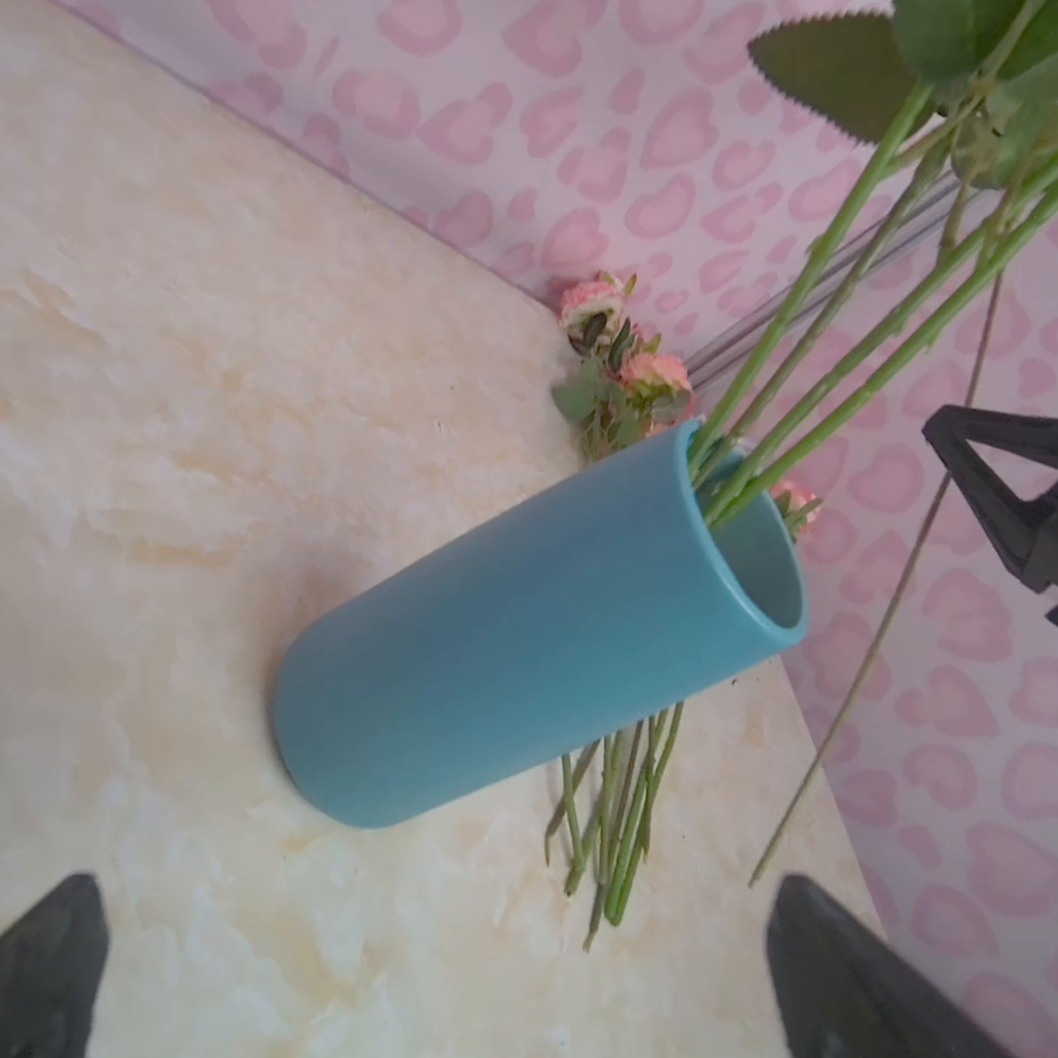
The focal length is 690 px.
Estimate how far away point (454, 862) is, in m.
0.35
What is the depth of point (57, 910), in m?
0.09
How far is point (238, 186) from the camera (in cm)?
47.9
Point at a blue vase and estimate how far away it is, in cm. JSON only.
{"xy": [590, 608], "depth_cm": 21.1}
